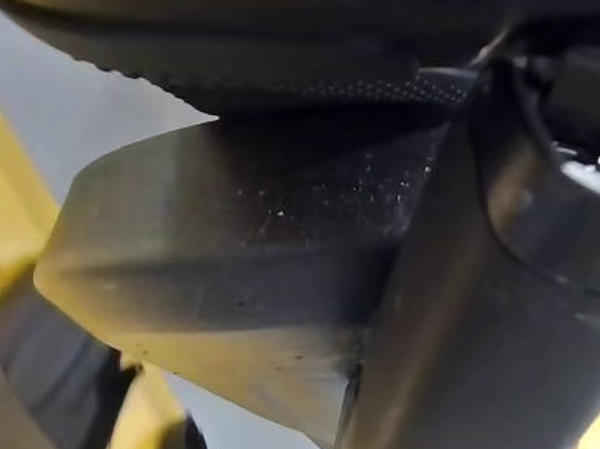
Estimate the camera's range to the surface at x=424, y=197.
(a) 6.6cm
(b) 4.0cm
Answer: a
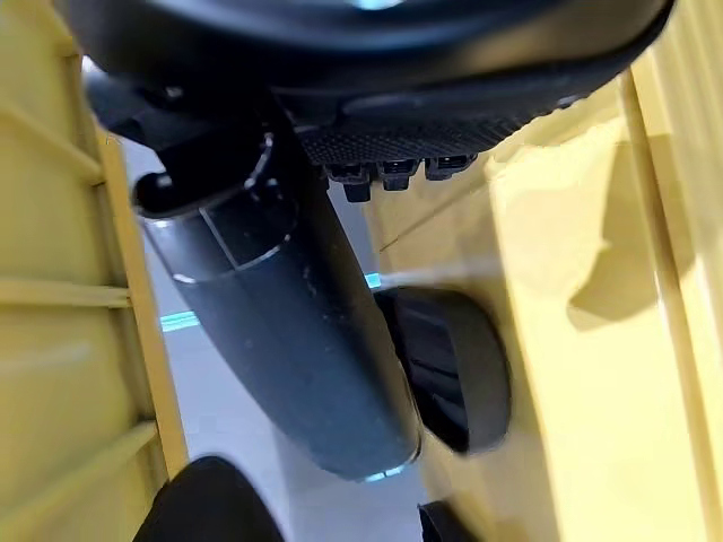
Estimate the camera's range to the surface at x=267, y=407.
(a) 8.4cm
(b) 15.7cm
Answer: a
